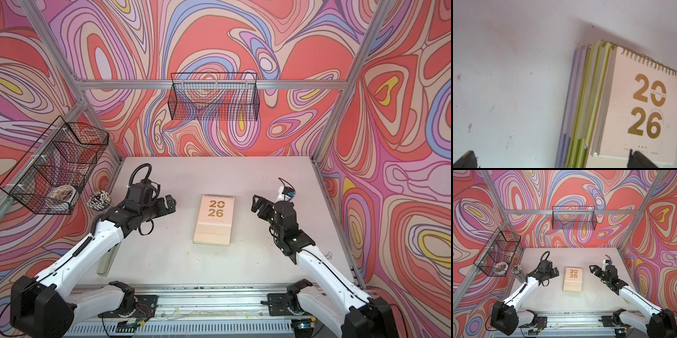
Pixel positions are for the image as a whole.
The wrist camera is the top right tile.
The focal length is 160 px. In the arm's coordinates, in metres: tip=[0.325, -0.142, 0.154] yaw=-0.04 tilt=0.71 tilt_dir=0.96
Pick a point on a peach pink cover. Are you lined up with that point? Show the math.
Peach pink cover: at (645, 108)
Spot straight below the gripper: (508, 120)
Offset right in the image ≈ 0.178 m
Offset up in the image ≈ 0.016 m
Image right, in the arm's axes = (cos(yaw), sin(yaw)) = (cos(-0.04), sin(-0.04)) = (0.999, -0.040)
Image up, in the arm's axes = (-sin(yaw), cos(yaw)) = (0.040, 0.999)
Move = offset right × image right + offset up × image up = 0.178 × (0.999, -0.040) + 0.016 × (0.040, 0.999) = (0.178, 0.009) m
New position = tip + move = (0.325, -0.142) + (0.178, 0.009) = (0.503, -0.133) m
Length of the move = √(0.178² + 0.009²) = 0.178 m
Lined up (within 0.02 m)? 0.178 ≥ 0.02, so no
